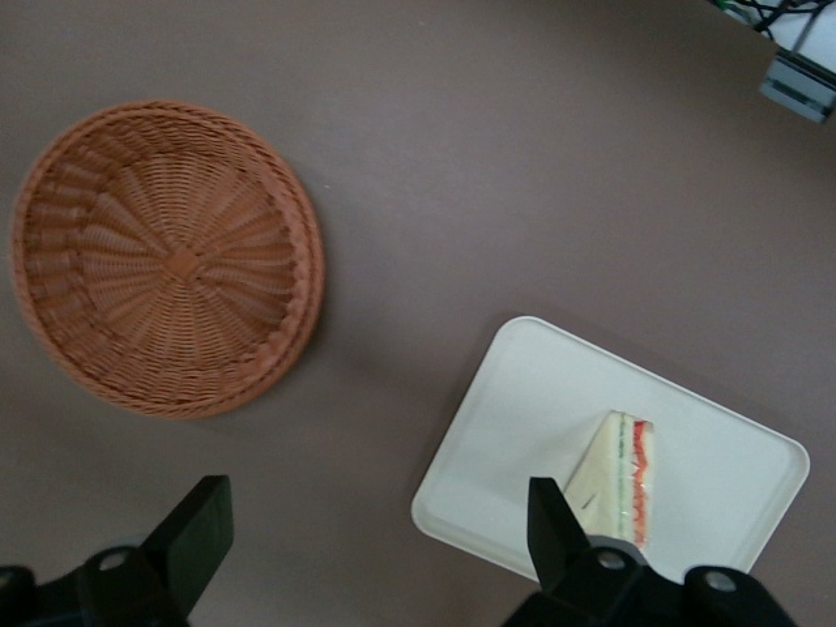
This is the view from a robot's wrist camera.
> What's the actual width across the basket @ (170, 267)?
29.0 centimeters
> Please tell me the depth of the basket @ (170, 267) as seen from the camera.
50.9 centimeters
